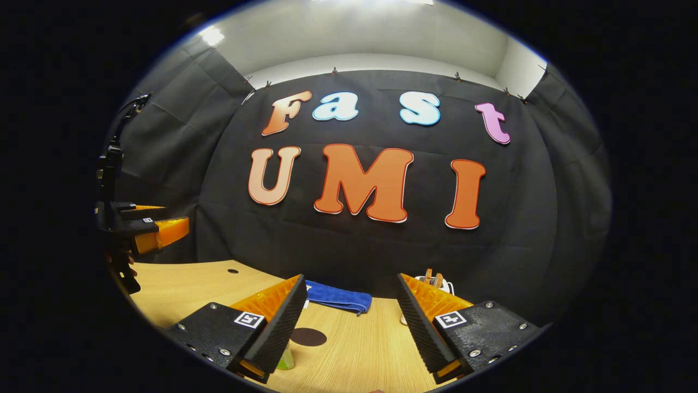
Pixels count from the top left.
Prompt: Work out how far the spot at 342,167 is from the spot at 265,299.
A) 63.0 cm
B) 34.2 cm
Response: A

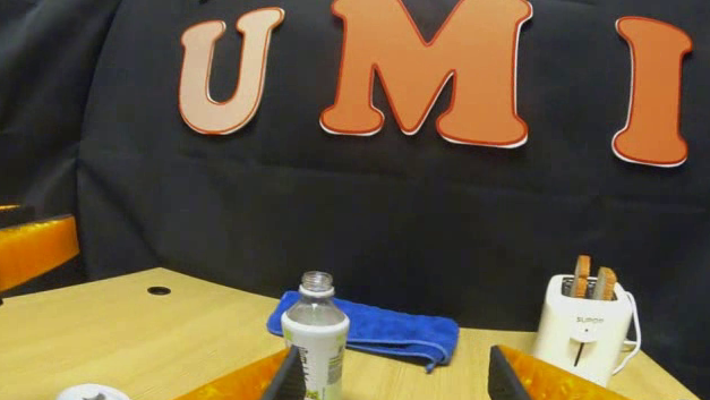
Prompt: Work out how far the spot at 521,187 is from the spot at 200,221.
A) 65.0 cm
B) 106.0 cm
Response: A

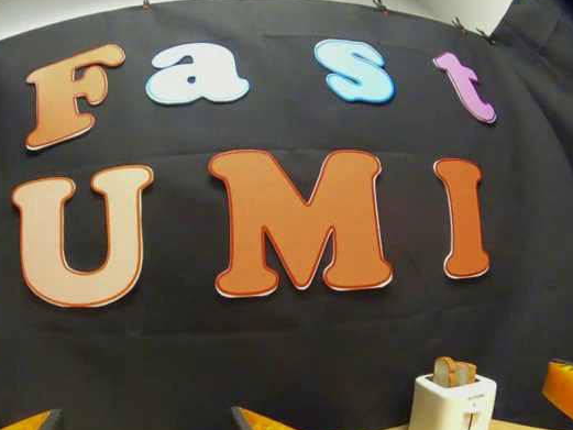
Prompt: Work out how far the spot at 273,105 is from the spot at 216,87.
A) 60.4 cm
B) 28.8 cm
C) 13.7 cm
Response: C

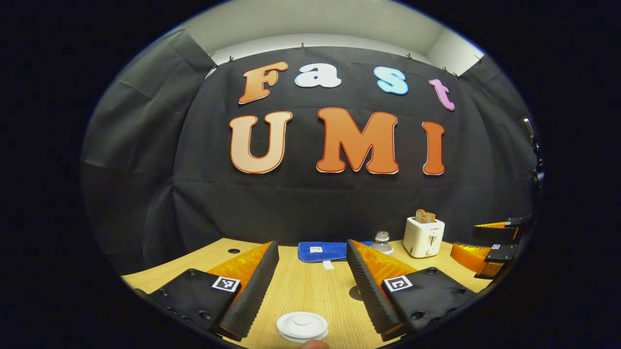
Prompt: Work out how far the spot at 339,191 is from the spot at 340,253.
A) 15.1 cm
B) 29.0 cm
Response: B

